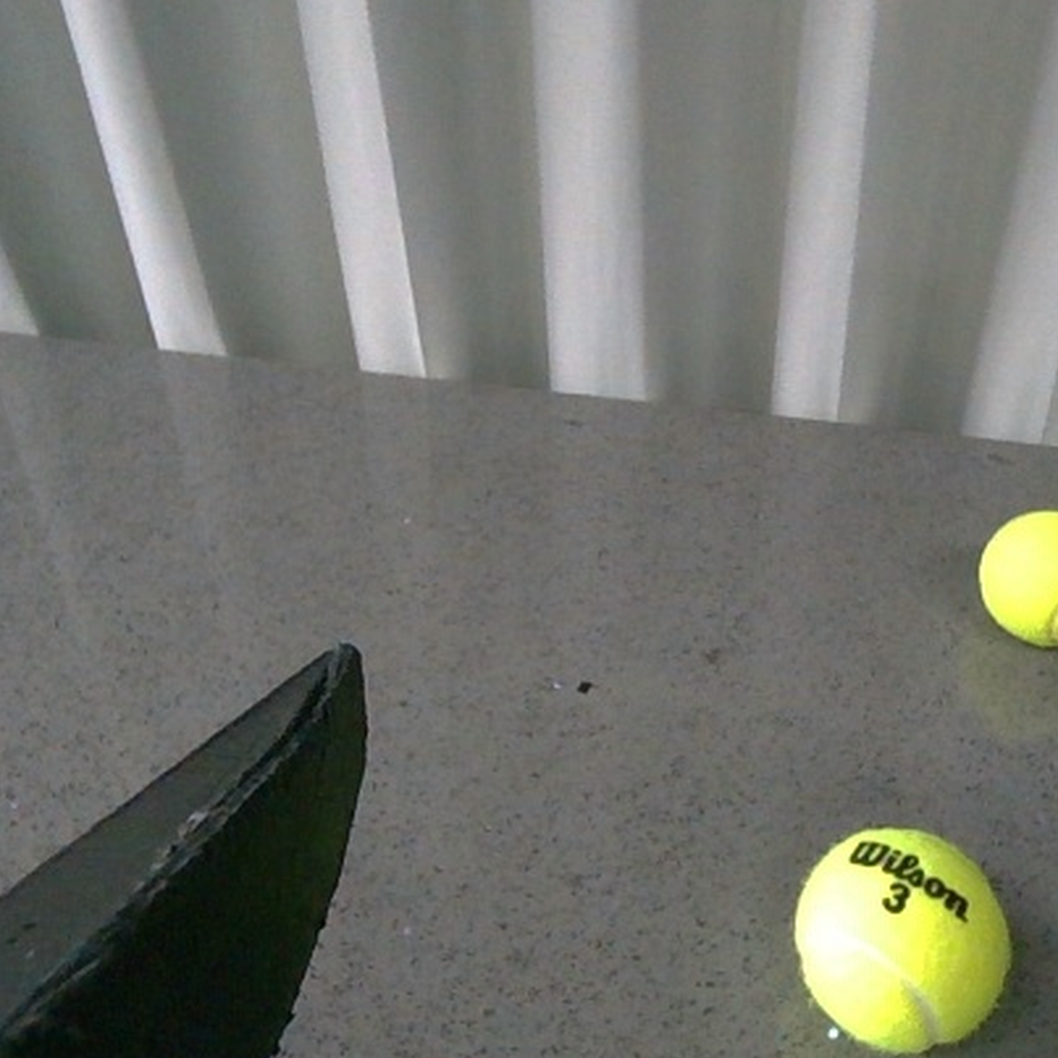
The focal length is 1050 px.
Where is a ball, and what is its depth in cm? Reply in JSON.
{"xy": [904, 941], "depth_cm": 32.2}
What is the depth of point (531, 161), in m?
0.666
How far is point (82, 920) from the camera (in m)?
0.064
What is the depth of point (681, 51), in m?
0.606
